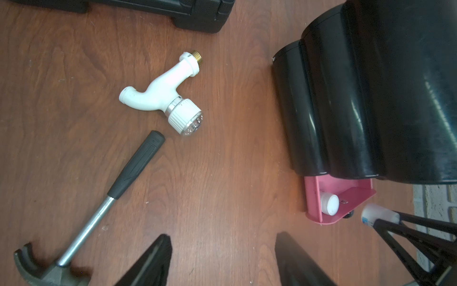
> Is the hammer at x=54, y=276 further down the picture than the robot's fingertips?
yes
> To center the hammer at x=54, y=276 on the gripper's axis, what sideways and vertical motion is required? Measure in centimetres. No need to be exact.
left: 15, down: 7
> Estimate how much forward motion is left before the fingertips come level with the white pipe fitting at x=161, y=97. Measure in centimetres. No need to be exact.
12
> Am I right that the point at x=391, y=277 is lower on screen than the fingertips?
yes
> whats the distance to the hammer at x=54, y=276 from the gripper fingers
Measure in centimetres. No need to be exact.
17
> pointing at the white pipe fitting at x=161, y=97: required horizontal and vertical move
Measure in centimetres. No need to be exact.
left: 7, up: 5
